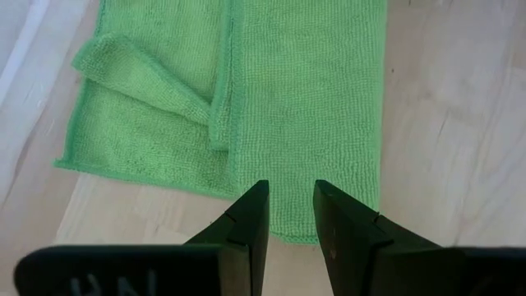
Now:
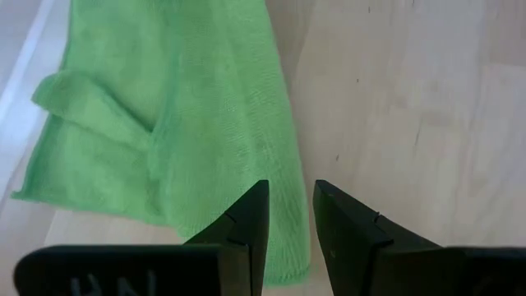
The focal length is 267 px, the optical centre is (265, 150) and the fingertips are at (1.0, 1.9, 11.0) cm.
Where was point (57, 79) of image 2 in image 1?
[101, 42]
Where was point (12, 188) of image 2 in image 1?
[51, 155]
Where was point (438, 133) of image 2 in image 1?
[460, 128]
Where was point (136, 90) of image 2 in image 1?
[183, 61]
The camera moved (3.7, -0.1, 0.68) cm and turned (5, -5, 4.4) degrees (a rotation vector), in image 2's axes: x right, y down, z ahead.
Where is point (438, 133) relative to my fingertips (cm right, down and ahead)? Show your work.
In image 1: (460, 128)
Lens distortion: small
With the camera's turn undone = (460, 128) rotated by (-5, 5, -4.4) degrees = (495, 134)
Parallax in x = 495 - 438 = 57 px
Pixels from centre = 495 - 265 = 230 px
Depth = (focal length * move right - pixels from centre * move ahead) / parallax = (267 * 3.7 - 230 * 0.68) / 57 = (987.9 - 156.4) / 57 = 831.5 / 57 = 14.6 cm
Right of the camera = (x - centre x) * depth / focal length = (438 - 265) * 14.6 / 267 = 9.5 cm
Down from the camera = (y - centre y) * depth / focal length = (133 - 150) * 14.6 / 267 = -0.9 cm
Offset = (right, down, depth) - fingertips = (9.5, -0.9, 14.6) - (1.0, 1.9, 11.0) = (8.5, -2.8, 3.6) cm
Between the fingers? no
